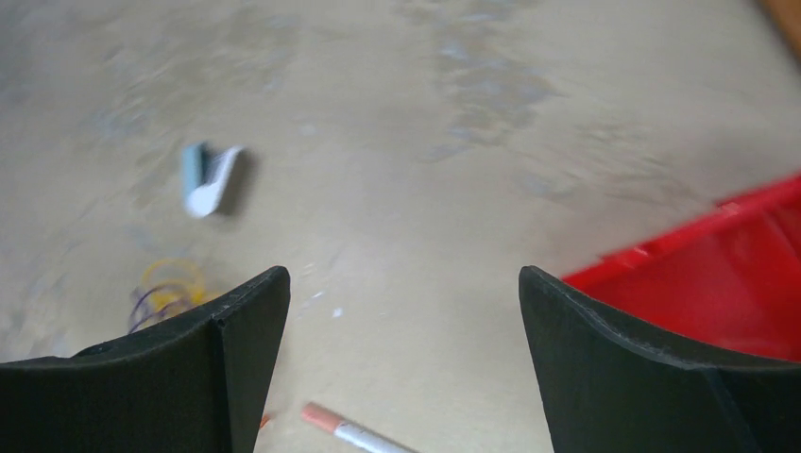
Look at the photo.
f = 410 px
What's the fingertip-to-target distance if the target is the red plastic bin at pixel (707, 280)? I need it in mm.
Distance is 257 millimetres.
